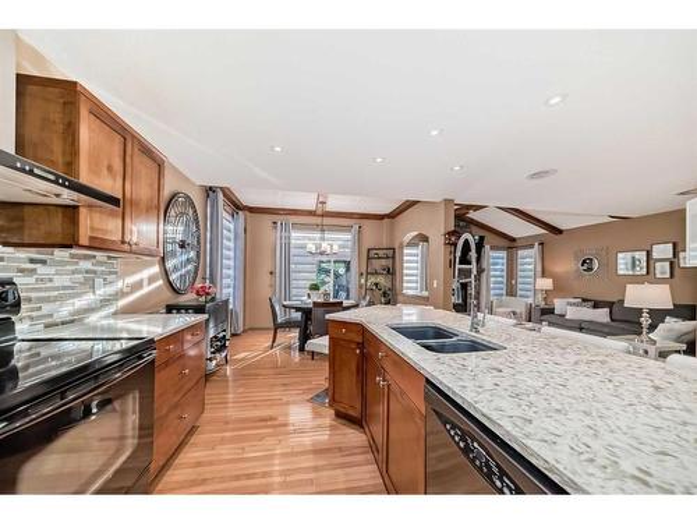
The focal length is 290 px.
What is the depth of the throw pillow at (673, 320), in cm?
432.4
